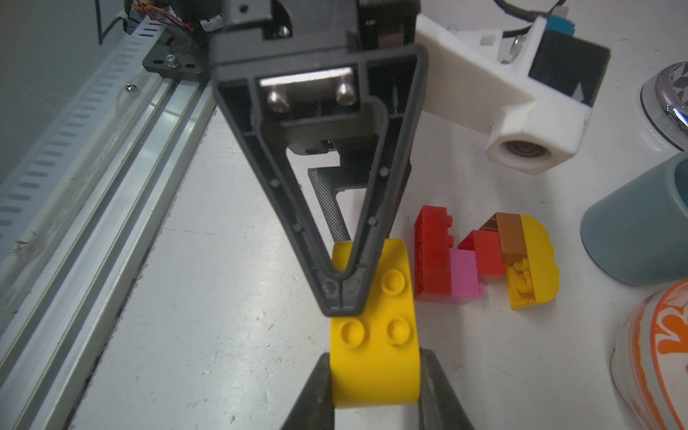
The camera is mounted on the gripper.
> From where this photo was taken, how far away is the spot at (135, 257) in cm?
About 19.2 centimeters
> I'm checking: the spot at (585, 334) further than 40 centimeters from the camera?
No
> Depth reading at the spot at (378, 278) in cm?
About 9.6 centimeters
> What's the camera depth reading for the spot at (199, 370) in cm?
About 16.5 centimeters
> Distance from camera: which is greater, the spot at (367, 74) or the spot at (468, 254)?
The spot at (468, 254)
